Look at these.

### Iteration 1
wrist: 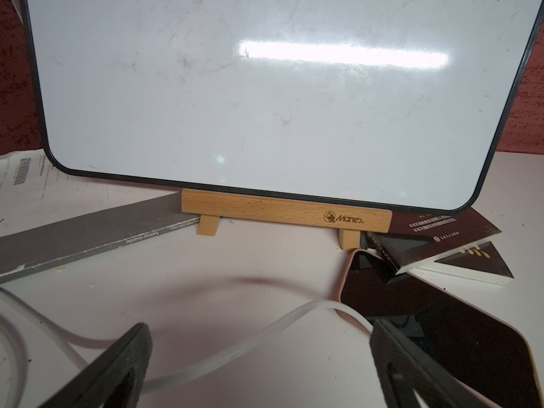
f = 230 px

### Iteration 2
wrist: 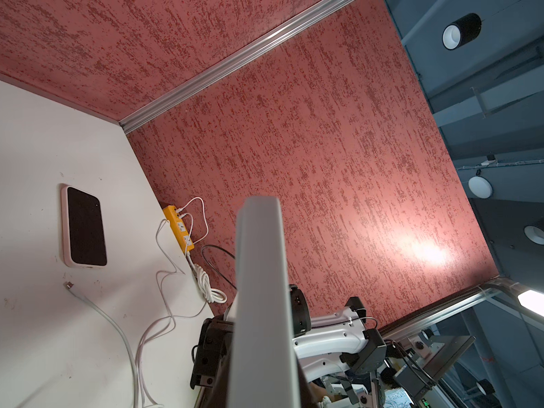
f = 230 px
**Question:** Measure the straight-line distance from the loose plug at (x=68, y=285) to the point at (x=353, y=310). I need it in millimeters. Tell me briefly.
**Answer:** It's about 502 millimeters.

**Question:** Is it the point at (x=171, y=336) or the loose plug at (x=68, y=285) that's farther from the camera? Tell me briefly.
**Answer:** The point at (x=171, y=336) sits farther back.

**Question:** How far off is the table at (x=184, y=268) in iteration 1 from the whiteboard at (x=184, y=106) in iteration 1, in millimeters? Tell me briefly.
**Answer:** Estimated: 139 millimeters.

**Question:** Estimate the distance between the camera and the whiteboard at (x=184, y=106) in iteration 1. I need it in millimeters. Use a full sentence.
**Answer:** The camera is 198 millimeters from the whiteboard at (x=184, y=106) in iteration 1.

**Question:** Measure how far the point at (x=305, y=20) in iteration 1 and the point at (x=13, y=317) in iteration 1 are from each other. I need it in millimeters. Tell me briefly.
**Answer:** Looks like 314 millimeters.

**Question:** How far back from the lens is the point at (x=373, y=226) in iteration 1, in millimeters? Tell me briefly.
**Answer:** Looks like 215 millimeters.

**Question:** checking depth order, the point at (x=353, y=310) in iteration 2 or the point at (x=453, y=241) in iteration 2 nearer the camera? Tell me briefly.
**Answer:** The point at (x=353, y=310) in iteration 2, it seems.

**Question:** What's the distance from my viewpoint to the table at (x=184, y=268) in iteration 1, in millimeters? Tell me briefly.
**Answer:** It's about 213 millimeters away.

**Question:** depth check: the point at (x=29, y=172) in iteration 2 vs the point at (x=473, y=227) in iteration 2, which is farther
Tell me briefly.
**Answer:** The more distant is the point at (x=473, y=227) in iteration 2.

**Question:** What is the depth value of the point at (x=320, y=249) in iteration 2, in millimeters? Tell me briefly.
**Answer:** Maybe 821 millimeters.

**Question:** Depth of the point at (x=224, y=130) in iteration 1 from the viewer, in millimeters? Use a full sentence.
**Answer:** The camera is 205 millimeters from the point at (x=224, y=130) in iteration 1.

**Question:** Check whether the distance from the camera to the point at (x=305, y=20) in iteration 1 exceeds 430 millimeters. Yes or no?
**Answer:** no

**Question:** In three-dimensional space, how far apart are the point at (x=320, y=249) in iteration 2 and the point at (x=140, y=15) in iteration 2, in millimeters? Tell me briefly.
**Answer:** Around 770 millimeters, point to point.

